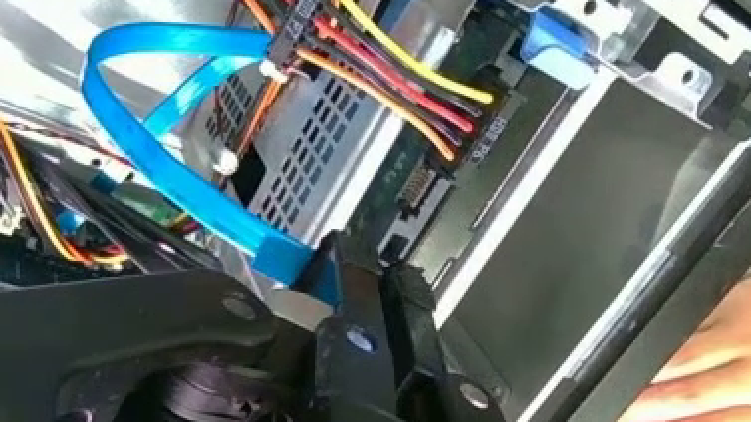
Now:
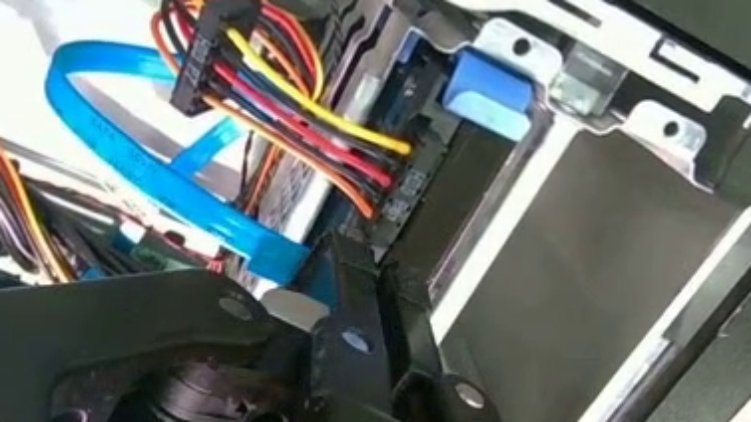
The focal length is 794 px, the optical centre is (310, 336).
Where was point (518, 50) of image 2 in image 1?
[587, 10]
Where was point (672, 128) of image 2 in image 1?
[688, 75]
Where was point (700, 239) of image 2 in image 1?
[677, 163]
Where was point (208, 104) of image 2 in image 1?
[305, 59]
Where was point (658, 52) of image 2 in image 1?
[704, 15]
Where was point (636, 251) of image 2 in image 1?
[605, 173]
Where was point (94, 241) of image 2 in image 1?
[78, 185]
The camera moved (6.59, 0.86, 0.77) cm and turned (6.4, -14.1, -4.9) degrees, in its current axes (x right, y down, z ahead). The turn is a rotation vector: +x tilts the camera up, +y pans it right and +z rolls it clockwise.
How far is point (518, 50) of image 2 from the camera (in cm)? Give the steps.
In image 1: (587, 10)
Lens distortion: small
Corrected for the turn = (587, 10) rotated by (-6.4, 14.1, 4.9) degrees = (842, 110)
Shift in x = 842 - 518 = 324 px
Pixels from centre = 842 - 310 = 532 px
Depth = (focal length × move right - pixels from centre × move ahead) / shift = (794 × 6.59 - 532 × 0.77) / 324 = (5232.46 - 409.64) / 324 = 4822.82 / 324 = 14.9 cm
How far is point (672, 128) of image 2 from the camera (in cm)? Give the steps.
In image 1: (688, 75)
Lens distortion: small
Corrected for the turn = (688, 75) rotated by (-6.4, 14.1, 4.9) degrees = (970, 181)
Shift in x = 970 - 672 = 298 px
Pixels from centre = 970 - 310 = 660 px
Depth = (focal length × move right - pixels from centre × move ahead) / shift = (794 × 6.59 - 660 × 0.77) / 298 = (5232.46 - 508.2) / 298 = 4724.26 / 298 = 15.9 cm
